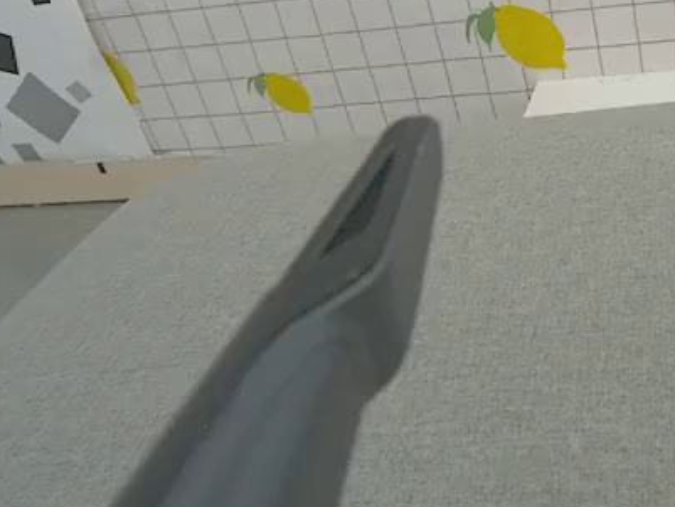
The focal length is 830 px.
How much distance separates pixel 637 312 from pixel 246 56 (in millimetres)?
919

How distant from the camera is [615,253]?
0.345m

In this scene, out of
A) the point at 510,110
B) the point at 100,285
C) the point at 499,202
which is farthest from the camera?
the point at 510,110

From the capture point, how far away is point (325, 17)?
1.070 meters

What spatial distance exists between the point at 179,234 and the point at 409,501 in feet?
0.865

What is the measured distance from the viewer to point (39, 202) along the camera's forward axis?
4.873ft

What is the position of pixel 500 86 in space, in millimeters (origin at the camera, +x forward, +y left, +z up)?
(1042, -201, 210)

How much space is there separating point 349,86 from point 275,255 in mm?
714

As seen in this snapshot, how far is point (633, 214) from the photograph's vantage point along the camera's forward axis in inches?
14.31

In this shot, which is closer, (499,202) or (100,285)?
(499,202)

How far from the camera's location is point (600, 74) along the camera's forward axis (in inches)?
38.53

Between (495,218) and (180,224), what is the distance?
202 mm

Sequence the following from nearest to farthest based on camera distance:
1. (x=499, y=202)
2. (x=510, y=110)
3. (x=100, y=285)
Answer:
(x=499, y=202) → (x=100, y=285) → (x=510, y=110)

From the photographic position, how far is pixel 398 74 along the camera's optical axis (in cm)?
108.4

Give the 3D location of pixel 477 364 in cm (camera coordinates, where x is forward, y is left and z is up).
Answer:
(32.3, -5.2, -4.2)

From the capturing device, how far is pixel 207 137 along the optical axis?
1.262m

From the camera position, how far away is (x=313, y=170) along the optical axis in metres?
0.525

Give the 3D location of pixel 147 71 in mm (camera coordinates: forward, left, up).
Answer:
(1226, 260, 255)

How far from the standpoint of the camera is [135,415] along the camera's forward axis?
0.377 meters

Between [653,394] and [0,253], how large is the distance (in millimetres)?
1285

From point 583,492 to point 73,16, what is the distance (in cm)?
111.2
